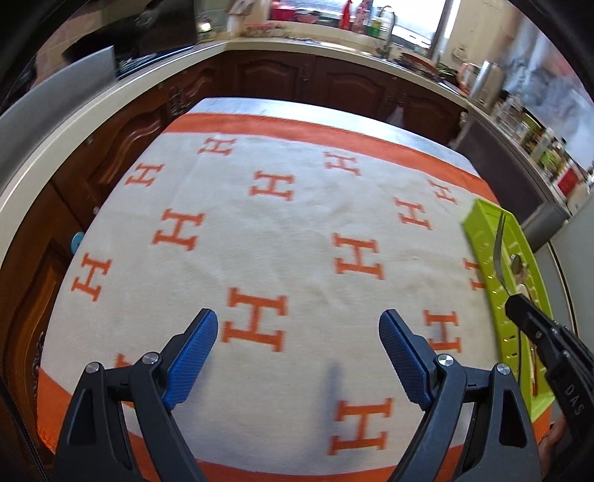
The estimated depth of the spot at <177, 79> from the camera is 0.40 m.
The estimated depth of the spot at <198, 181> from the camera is 0.24 m.
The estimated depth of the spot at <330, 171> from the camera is 0.28 m.
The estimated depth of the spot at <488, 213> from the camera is 0.25 m.
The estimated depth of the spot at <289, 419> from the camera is 0.13 m.
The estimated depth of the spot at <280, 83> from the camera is 0.74 m.
